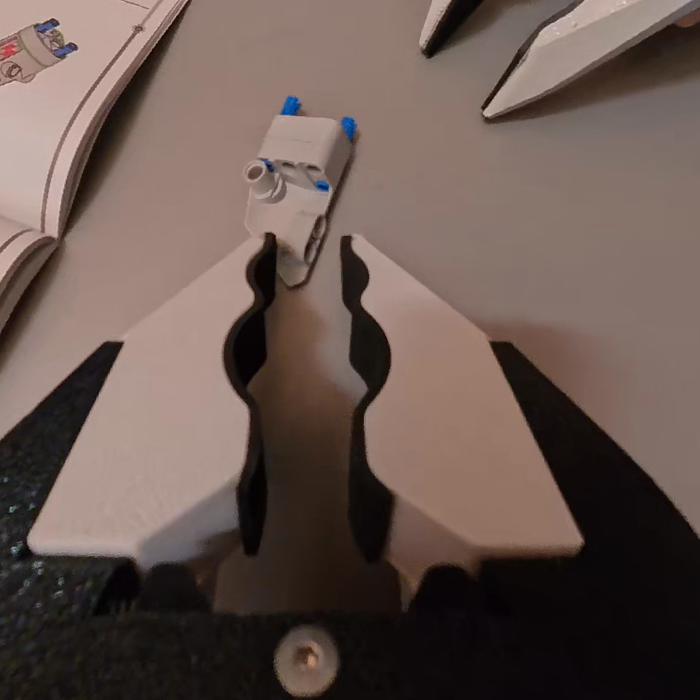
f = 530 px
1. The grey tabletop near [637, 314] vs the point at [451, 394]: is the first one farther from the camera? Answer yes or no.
Yes.
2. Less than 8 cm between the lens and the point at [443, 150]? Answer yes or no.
No.
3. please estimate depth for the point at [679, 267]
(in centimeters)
Looks like 16.3 cm.
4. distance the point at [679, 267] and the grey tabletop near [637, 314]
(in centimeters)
Straight line: 2.1 cm.
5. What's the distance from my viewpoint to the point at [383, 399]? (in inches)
Around 3.4 in.
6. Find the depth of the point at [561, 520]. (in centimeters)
Estimated at 7.1 cm.
